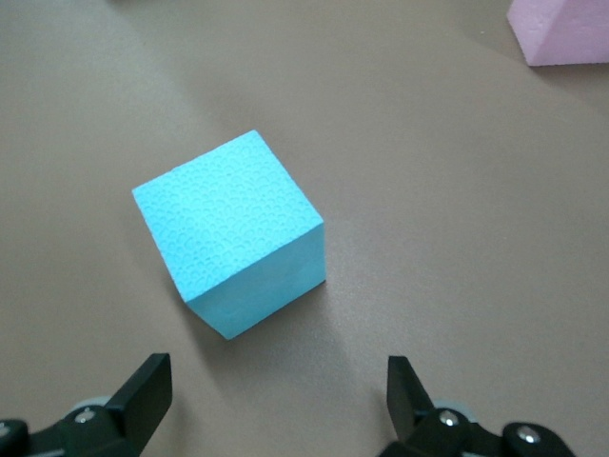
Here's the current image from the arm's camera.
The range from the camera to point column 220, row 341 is 0.186 meters.
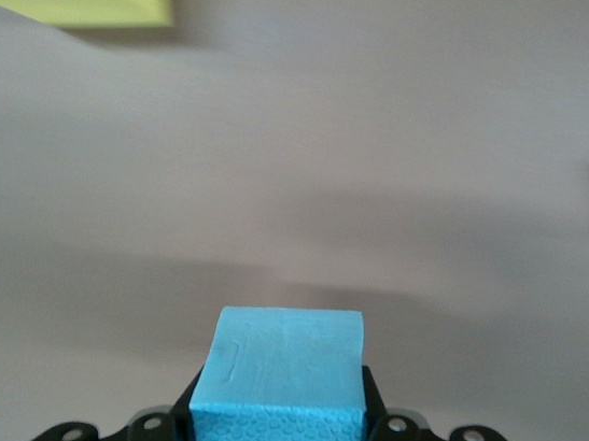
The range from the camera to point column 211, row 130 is 0.244 meters.
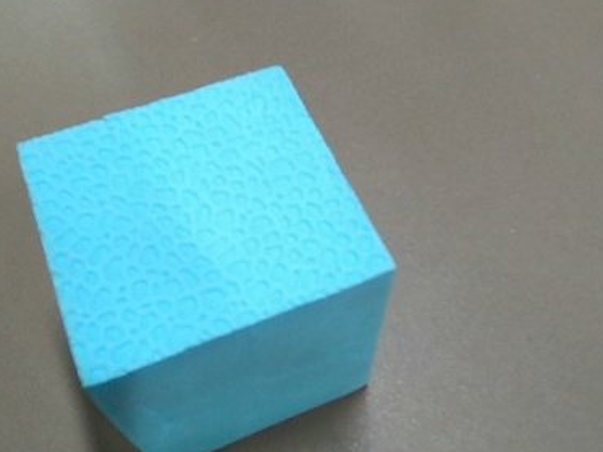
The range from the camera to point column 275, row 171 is 0.130 meters.
